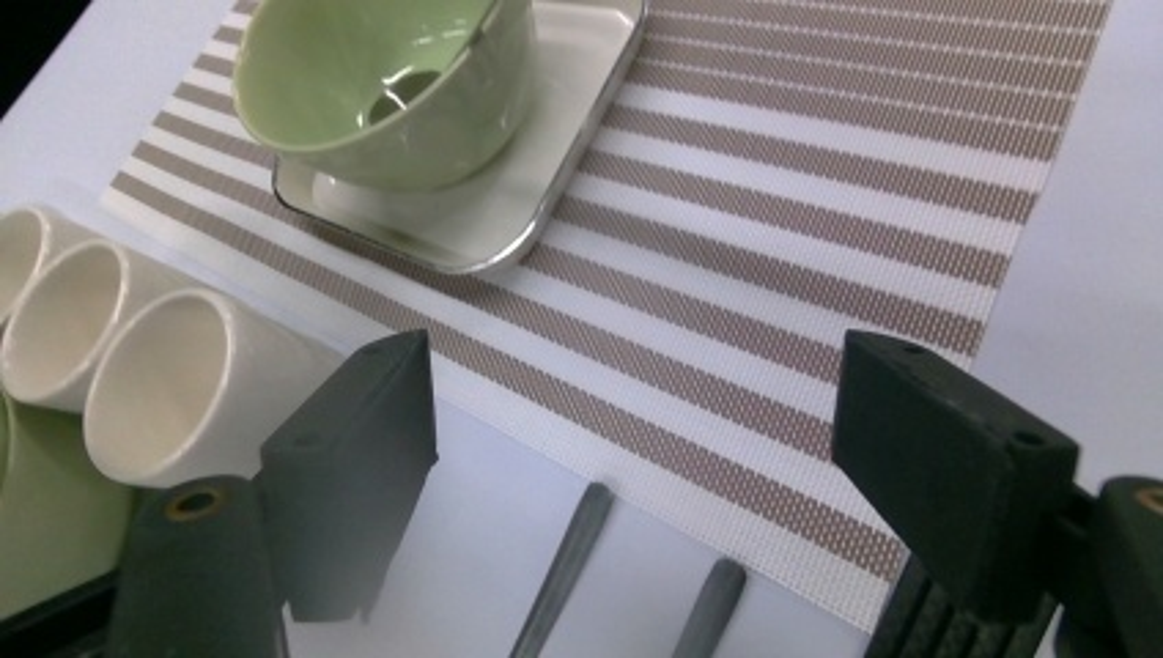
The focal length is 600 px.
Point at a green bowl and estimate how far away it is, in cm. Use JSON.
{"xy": [371, 83], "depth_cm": 27.2}
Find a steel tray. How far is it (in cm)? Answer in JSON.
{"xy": [549, 152], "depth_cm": 24.7}
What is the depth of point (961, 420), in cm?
7.1
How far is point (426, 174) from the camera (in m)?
0.223
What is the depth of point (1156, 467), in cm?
14.9
